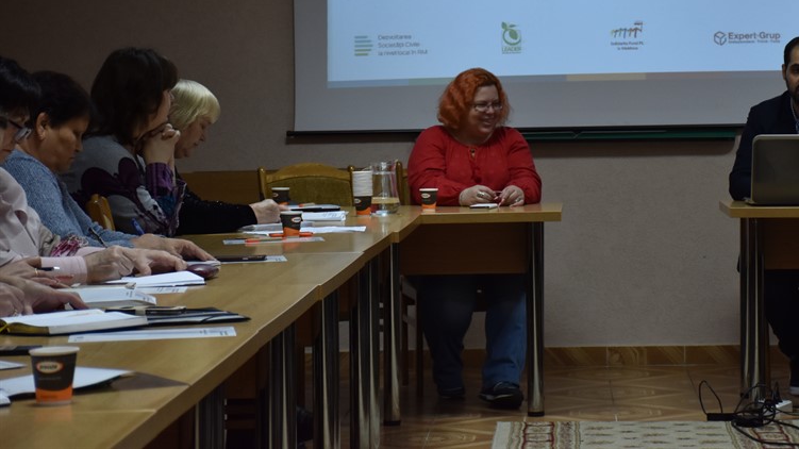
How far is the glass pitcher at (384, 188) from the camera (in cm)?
976.0
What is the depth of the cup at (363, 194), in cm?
970.0
